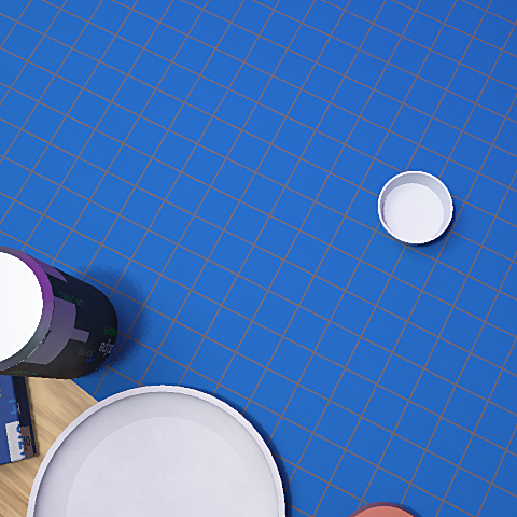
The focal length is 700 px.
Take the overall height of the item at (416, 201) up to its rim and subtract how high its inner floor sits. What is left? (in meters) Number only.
0.016
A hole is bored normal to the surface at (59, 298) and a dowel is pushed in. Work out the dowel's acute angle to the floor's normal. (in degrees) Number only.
90
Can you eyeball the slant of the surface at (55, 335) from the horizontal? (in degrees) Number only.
90
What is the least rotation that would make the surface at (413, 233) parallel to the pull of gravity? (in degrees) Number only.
90
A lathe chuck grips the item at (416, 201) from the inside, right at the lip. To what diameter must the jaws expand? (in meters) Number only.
0.048
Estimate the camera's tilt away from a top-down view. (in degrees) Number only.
13
